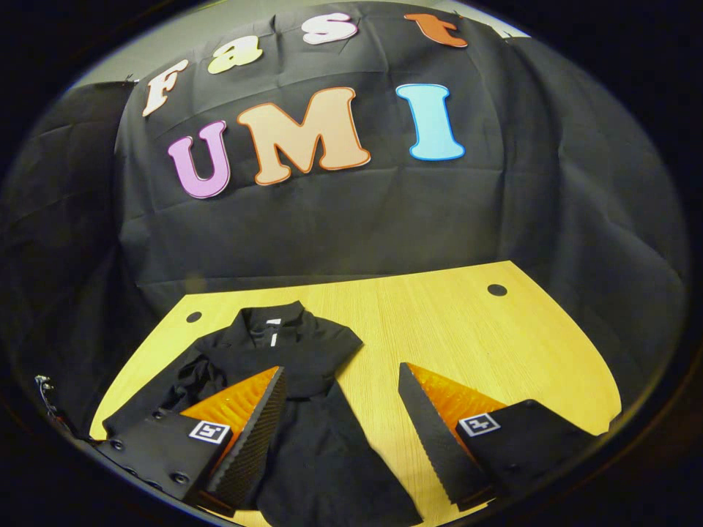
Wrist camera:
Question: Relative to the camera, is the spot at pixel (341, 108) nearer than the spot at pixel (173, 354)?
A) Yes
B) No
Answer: B

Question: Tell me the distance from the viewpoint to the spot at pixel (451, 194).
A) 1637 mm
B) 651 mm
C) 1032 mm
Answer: B

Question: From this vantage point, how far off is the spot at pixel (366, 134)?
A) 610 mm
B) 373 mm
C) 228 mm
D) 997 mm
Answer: A

